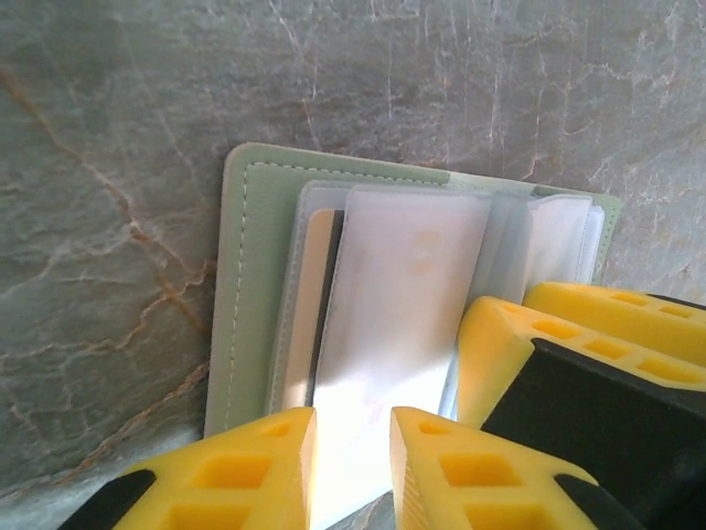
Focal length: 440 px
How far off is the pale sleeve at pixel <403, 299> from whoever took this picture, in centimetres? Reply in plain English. Around 11.3 centimeters.
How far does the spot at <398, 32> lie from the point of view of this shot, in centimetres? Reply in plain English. Its depth is about 9.2 centimeters.
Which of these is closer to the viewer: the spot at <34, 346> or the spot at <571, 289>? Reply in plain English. Closer: the spot at <34, 346>
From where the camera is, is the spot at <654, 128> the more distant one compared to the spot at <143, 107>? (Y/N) Y
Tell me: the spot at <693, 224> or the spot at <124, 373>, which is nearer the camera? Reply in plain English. The spot at <124, 373> is nearer.
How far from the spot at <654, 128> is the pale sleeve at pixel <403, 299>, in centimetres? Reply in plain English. Around 14.6 centimeters.
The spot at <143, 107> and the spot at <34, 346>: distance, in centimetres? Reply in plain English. Looks like 4.3 centimeters.
